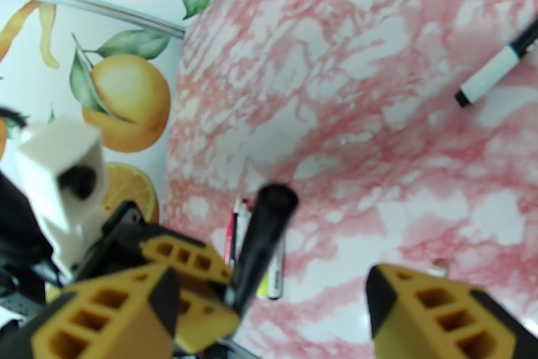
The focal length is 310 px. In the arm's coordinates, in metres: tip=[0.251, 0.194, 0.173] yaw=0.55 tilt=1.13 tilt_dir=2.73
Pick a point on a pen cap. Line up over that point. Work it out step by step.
Pen cap: at (277, 201)
Spot straight below the gripper: (449, 247)
Error right in the picture ~ 0.003 m
Error up in the picture ~ 0.028 m
Picture right, in the arm's axes = (cos(yaw), sin(yaw)) = (cos(0.55), sin(0.55)) = (0.853, 0.523)
Picture up, in the arm's axes = (-sin(yaw), cos(yaw)) = (-0.523, 0.853)
Move = error right * picture right + error up * picture up = 0.003 * (0.853, 0.523) + 0.028 * (-0.523, 0.853) = (-0.012, 0.025) m
Goal = tip + move = (0.251, 0.194) + (-0.012, 0.025) = (0.239, 0.219) m
Distance to move = sqrt((-0.012)**2 + 0.025**2) = 0.028 m
Lined up already (within 0.02 m)? 0.028 >= 0.02, so no
